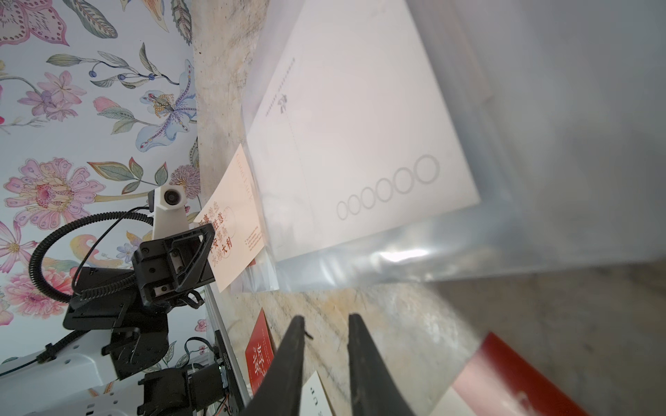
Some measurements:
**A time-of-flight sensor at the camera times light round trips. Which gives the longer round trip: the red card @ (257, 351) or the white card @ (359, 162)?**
The red card.

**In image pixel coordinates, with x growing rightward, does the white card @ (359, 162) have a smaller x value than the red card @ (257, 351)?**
No.

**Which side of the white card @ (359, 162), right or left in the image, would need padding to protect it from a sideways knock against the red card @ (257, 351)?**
Left.

